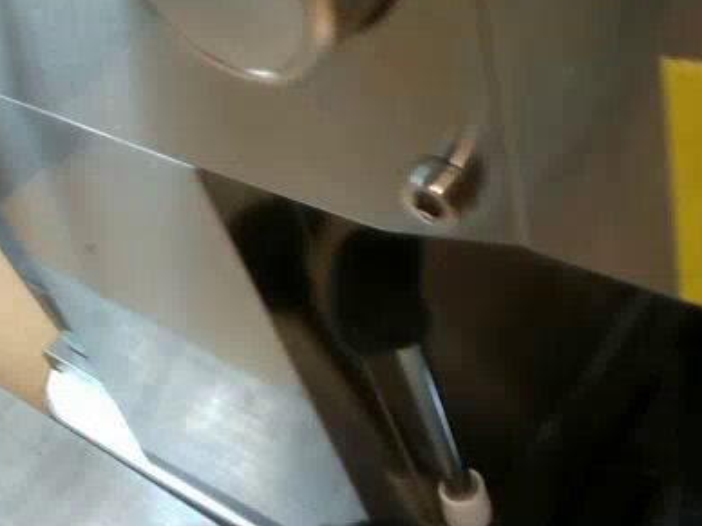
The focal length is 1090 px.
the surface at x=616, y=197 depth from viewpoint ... 14.8 cm
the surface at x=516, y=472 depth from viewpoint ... 32.3 cm
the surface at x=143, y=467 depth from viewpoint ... 37.3 cm
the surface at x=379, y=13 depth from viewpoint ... 14.9 cm
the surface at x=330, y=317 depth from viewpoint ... 22.7 cm
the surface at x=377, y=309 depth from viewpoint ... 22.4 cm
